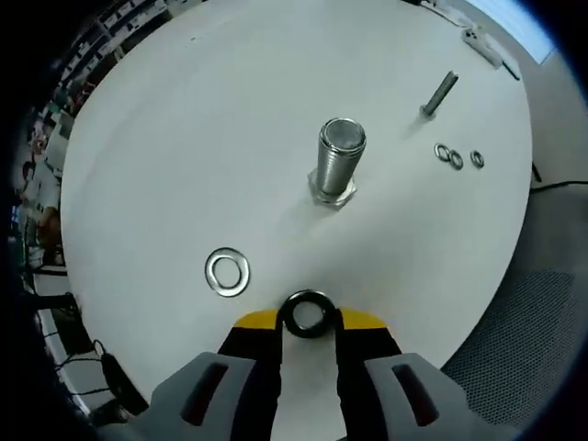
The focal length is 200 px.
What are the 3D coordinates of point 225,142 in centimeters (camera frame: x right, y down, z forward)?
(-6.9, -7.0, 14.7)

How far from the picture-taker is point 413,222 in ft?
0.433

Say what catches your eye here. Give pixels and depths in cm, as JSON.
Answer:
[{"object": "white table", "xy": [184, 138], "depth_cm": 15.1}, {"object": "dark washer", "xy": [309, 313], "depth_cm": 12.6}, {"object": "thin bolt", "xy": [440, 94], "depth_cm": 11.0}, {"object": "silver washer", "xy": [227, 272], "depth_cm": 13.2}, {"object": "large threaded stud", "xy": [337, 160], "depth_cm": 7.8}]

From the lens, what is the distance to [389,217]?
0.437 feet

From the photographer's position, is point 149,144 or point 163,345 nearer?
point 163,345

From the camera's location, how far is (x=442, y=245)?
12.8 centimetres

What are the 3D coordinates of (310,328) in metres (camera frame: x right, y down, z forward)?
(0.004, 0.073, 0.123)

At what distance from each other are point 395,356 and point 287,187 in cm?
12.3

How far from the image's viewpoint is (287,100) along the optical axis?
0.152 meters

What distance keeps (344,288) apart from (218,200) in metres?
0.114

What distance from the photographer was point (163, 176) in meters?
0.146

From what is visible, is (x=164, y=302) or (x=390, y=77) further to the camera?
(x=390, y=77)

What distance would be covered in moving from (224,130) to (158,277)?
14.4cm

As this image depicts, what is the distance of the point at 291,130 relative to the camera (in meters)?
0.146

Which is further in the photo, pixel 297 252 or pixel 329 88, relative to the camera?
pixel 329 88

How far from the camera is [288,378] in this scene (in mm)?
117

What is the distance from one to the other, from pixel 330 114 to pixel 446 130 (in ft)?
0.401

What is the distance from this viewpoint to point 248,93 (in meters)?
0.155
